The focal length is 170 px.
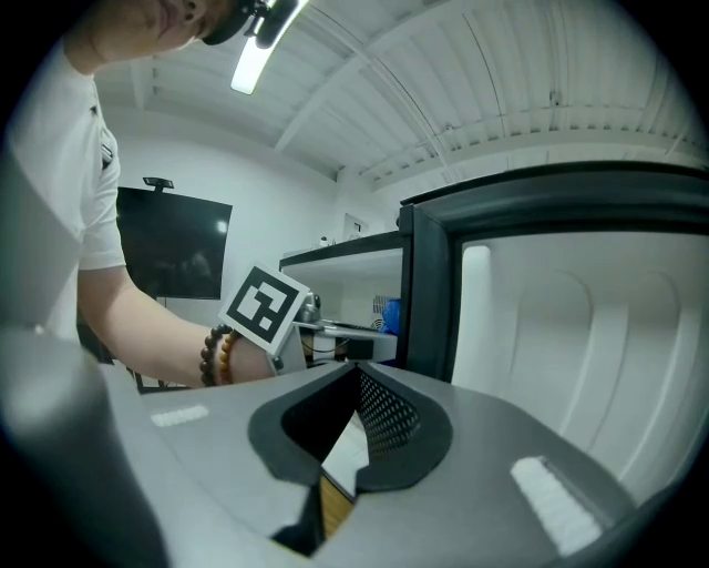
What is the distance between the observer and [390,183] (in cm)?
230.4

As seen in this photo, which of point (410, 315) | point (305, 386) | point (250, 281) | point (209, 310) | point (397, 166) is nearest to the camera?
point (305, 386)

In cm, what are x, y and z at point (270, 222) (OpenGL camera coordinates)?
(-93.9, 62.9, -163.9)

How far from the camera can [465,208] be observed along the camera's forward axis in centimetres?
7.3

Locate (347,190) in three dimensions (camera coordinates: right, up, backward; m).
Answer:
(-0.147, 1.277, -2.198)

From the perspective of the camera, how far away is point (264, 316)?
0.127 m

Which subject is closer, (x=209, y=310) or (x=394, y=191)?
(x=209, y=310)

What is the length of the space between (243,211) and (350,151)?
153.7cm

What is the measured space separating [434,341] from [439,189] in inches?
3.56

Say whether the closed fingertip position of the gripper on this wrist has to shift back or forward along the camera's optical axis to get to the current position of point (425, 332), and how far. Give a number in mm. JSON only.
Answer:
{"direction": "back", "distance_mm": 20}

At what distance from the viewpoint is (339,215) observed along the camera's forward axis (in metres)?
2.120

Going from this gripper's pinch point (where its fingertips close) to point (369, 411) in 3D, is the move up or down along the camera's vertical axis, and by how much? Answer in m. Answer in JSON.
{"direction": "down", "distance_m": 0.026}

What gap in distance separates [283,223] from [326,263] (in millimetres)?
1774

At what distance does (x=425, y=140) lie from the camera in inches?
60.85

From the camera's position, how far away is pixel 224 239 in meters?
1.032

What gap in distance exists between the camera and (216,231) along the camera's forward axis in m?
0.989

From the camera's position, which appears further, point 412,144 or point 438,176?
point 438,176

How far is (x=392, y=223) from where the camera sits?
133.95 inches

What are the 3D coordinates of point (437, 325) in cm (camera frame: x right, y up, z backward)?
(4.2, -2.4, -8.2)

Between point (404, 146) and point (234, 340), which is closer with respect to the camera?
point (234, 340)

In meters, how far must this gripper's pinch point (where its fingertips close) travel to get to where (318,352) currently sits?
0.045

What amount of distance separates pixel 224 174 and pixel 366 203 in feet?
6.250

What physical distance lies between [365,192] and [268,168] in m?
1.429

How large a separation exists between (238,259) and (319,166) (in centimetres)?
165.2

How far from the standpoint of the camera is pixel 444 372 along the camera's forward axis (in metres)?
0.077

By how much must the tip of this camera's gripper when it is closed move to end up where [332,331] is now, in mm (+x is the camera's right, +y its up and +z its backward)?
(-15, 8, -39)

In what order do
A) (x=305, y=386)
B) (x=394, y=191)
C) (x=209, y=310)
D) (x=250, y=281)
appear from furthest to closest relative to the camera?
(x=394, y=191)
(x=209, y=310)
(x=250, y=281)
(x=305, y=386)
